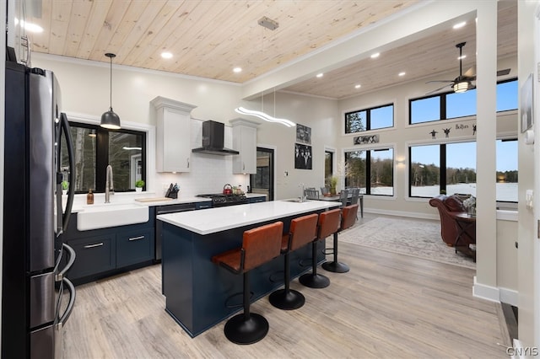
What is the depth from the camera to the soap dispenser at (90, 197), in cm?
356.8
